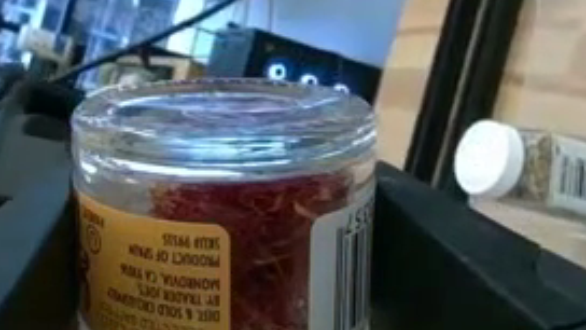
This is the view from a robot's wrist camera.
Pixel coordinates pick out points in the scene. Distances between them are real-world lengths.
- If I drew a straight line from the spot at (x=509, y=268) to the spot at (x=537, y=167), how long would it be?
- 37.3 centimetres
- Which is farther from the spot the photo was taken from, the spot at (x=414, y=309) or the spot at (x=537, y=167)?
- the spot at (x=537, y=167)
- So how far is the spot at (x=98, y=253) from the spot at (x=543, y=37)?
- 55.1 centimetres
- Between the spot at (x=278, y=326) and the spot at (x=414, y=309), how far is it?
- 1.6 centimetres
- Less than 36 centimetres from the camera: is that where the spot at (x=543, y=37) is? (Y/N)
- N
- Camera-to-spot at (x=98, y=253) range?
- 8.7 centimetres
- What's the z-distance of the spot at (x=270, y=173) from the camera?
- 8.2 centimetres
